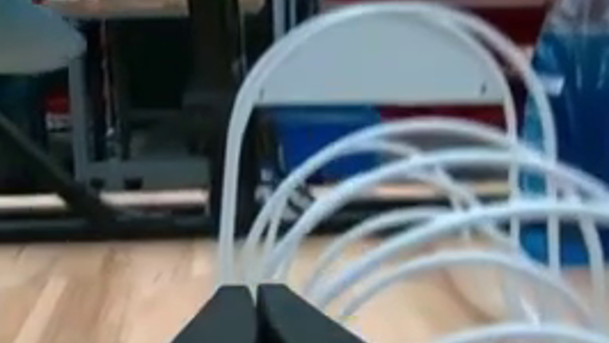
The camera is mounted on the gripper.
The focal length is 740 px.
[request] camera to the surface at (x=443, y=99) distance pls
Answer in meters.
[reply] roughly 0.495 m
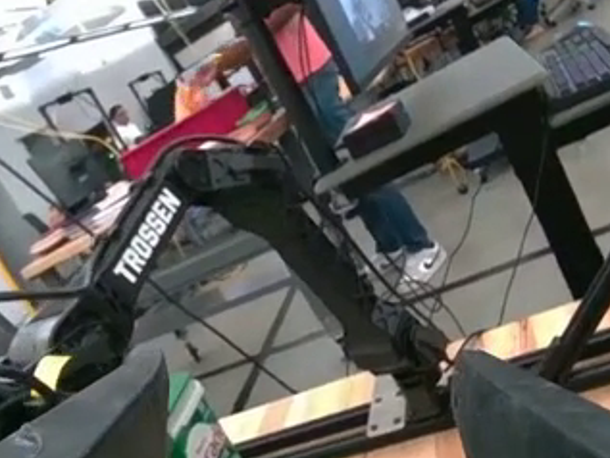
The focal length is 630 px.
[request] camera to the surface at (x=112, y=426) distance pls
Answer in meters.
[reply] roughly 0.072 m
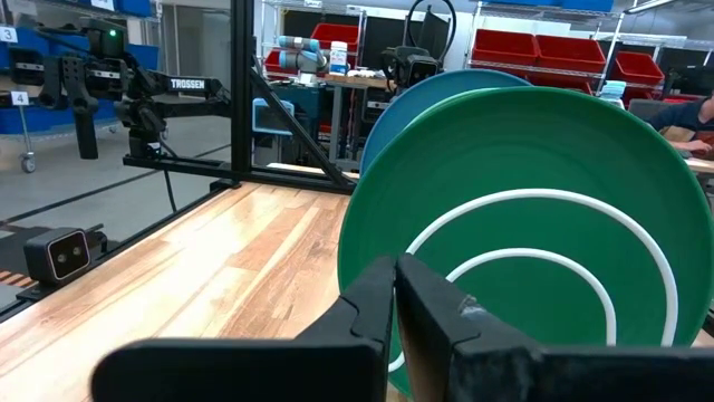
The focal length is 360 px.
[request] camera to the surface at (x=103, y=235) distance pls
Answer in meters.
[reply] roughly 0.440 m
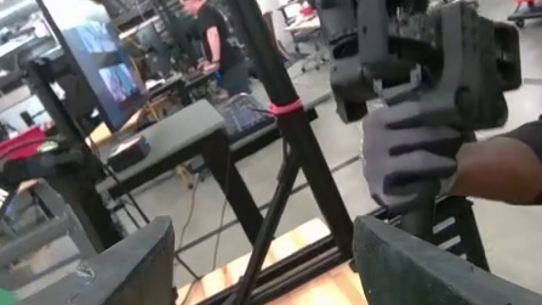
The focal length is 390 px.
[request] camera to the surface at (x=389, y=192) distance pls
Answer in meters.
[reply] roughly 0.315 m
